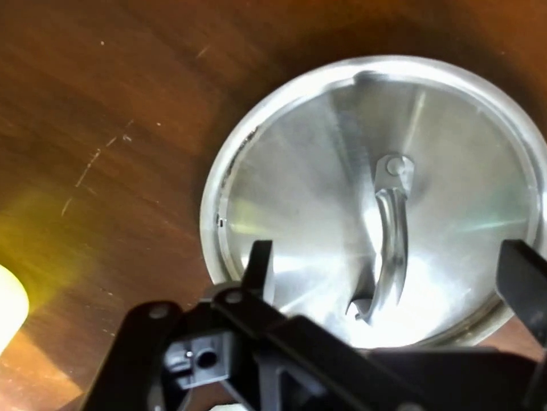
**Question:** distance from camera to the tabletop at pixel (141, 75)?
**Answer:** 20.9cm

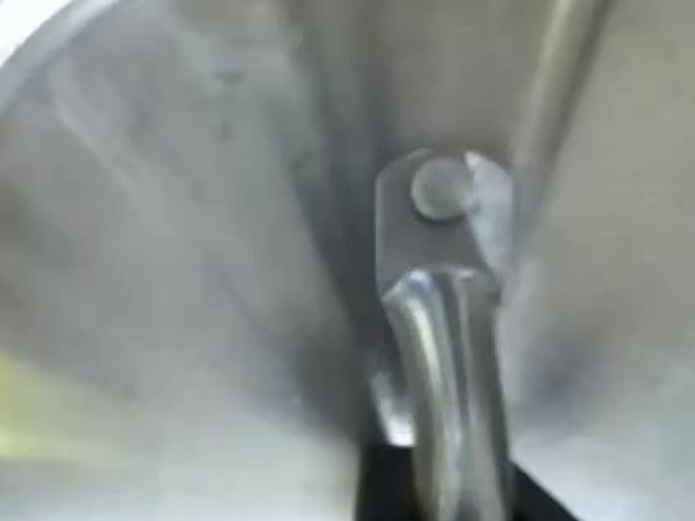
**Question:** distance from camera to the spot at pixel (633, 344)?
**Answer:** 18.0cm

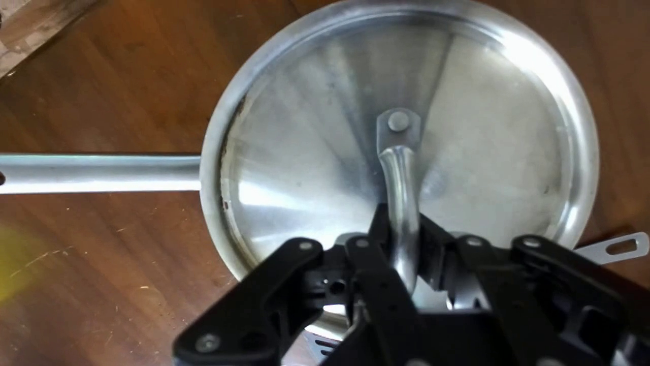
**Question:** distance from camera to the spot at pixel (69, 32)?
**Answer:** 27.9cm

